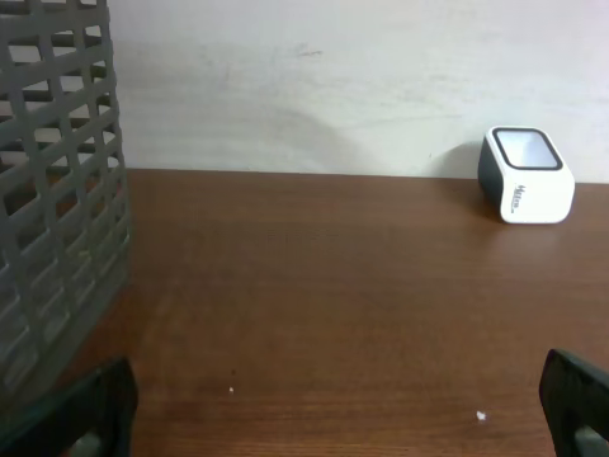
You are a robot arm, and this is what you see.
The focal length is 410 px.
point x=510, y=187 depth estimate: 47.0 cm
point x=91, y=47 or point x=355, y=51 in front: Point x=91, y=47
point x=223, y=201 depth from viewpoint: 54.9 cm
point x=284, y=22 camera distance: 53.2 cm
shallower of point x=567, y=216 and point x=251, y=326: Point x=251, y=326
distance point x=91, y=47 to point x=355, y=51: 34.1 cm
